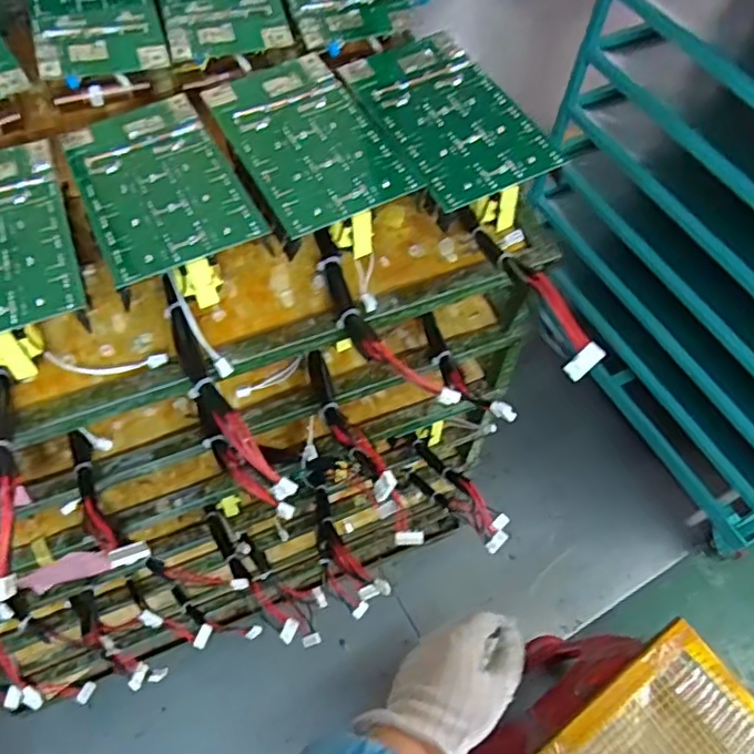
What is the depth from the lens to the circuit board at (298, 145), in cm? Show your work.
Edge pixels: (264, 69), (357, 214)
Real size across the line of sight ~ 15.7 cm
Size in the image = sqrt((357 - 264)**2 + (214 - 69)**2) = 172 px
Focal length ~ 640 px
Distance from the camera = focal length * real size / size in the image = 640 * 15.7 / 172 = 58.4 cm
